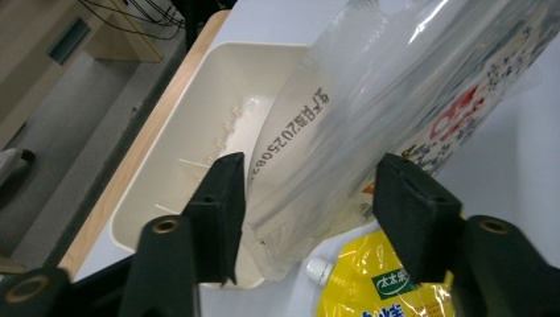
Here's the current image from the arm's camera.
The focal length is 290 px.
How far are the spot at pixel (466, 197) and the spot at pixel (3, 173) from each other? (Unit: centimetres)
Answer:
Approx. 185.2cm.
Straight-line distance, the spot at pixel (140, 41) to the cream tray located at (198, 152)? (Unit: centimetres)
Answer:
Approx. 139.2cm.
Give the range difference of the cream tray located at (198, 152) relative to the spot at pixel (386, 217). (Unit: centimetres)
Answer:
Approx. 23.5cm.
Give the depth of the spot at pixel (505, 161) relative to the camera. (Unit: centimetres)
Answer:
Approx. 26.2cm.
